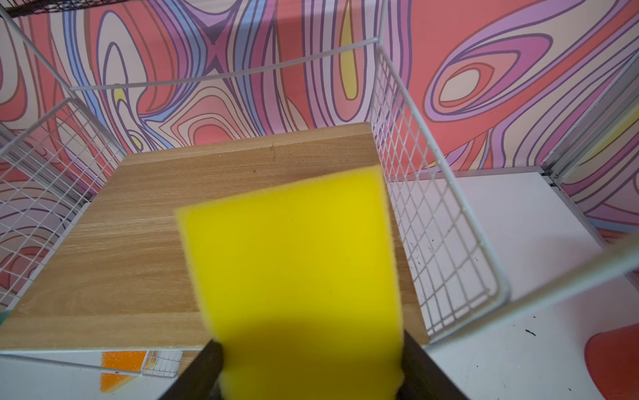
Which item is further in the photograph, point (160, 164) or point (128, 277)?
point (160, 164)

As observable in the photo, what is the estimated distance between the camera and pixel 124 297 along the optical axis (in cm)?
16.4

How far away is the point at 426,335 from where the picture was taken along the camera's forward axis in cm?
12.2

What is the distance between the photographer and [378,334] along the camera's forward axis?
2.91 inches

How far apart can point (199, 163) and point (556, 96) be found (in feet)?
1.995

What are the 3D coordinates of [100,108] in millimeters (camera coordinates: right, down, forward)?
(-416, -174, 454)

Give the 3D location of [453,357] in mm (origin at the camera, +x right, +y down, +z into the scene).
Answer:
(209, 210, 318)

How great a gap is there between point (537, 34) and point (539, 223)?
29.9 centimetres

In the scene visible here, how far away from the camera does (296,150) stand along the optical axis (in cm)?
23.3

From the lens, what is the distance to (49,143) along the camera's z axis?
20.39 inches

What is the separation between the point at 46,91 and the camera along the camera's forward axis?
1.406 ft

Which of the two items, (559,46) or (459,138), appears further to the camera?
(459,138)

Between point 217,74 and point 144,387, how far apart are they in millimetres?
484

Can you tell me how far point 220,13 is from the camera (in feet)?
1.110

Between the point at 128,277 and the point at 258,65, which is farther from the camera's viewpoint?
the point at 258,65

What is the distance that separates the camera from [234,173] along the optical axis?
0.227 m

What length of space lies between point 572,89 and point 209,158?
0.613 meters

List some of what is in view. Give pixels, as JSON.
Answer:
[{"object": "held yellow sponge", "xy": [290, 259]}]
